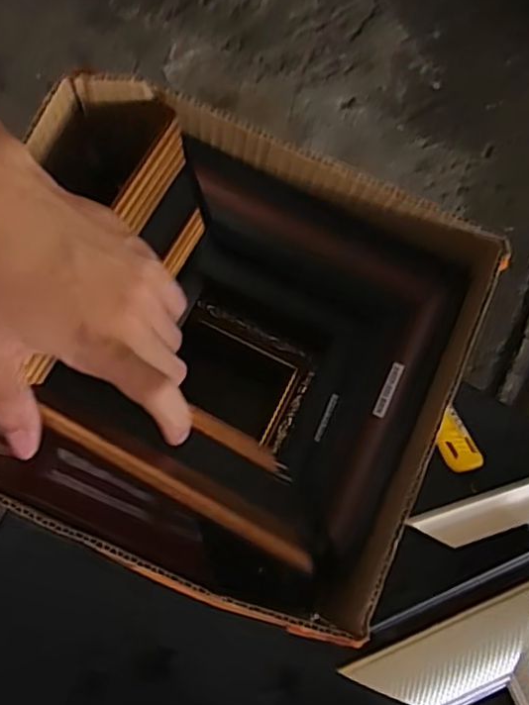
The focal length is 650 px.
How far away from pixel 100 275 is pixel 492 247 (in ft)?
0.724

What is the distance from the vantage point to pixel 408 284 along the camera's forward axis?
0.416m

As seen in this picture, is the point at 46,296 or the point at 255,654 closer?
the point at 46,296

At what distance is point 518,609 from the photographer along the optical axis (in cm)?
59.1

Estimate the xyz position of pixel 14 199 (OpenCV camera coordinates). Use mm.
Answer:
(-125, -76, 323)

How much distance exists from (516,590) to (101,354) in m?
0.469

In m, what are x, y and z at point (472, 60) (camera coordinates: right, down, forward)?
(0.479, -0.674, 1.596)

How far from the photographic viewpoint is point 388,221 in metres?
0.415

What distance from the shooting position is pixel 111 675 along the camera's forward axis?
56.7 centimetres

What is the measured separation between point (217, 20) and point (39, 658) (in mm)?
1513

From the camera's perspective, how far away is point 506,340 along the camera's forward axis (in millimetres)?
1450

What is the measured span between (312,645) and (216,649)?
0.088 meters

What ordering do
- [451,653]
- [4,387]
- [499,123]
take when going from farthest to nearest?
[499,123] > [451,653] > [4,387]

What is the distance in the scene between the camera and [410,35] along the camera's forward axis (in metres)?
1.597

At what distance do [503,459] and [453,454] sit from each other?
5.2 centimetres

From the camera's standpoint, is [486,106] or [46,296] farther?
[486,106]

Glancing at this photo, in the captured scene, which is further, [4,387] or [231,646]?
[231,646]

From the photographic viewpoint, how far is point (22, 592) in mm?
570

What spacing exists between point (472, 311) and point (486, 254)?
3.6 cm

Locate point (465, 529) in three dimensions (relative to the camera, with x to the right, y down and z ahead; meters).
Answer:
(0.186, 0.167, 0.609)

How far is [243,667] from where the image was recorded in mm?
577

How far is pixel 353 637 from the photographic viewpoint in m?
0.325

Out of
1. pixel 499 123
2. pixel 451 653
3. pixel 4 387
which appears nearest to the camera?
pixel 4 387
